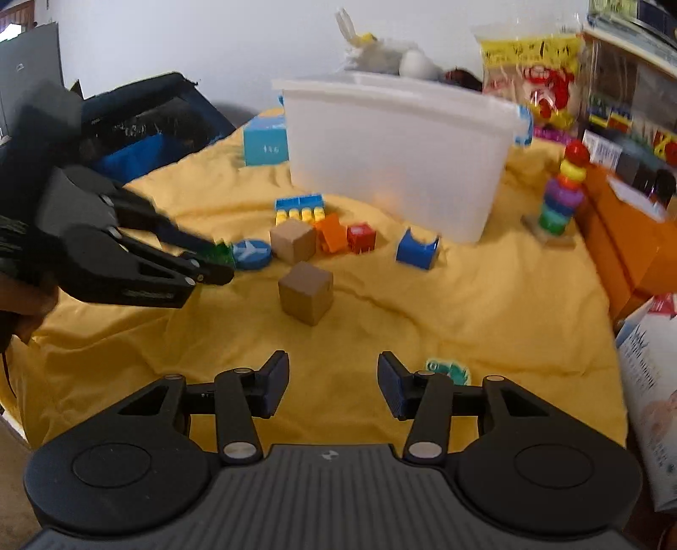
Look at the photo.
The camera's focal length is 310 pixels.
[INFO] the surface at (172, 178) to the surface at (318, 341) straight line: 35.0 cm
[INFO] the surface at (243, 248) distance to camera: 28.0 cm
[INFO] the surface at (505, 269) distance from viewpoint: 26.7 cm
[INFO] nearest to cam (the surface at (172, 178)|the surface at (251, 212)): the surface at (251, 212)
